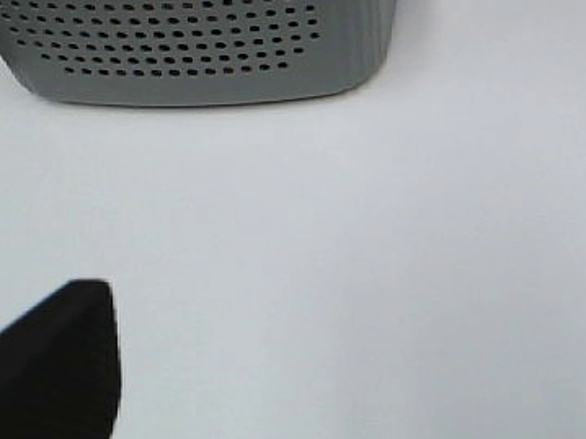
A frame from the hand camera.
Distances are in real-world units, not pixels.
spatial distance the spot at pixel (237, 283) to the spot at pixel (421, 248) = 0.096 m
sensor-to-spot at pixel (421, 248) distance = 0.414 m
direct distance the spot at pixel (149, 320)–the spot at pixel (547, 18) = 0.298 m
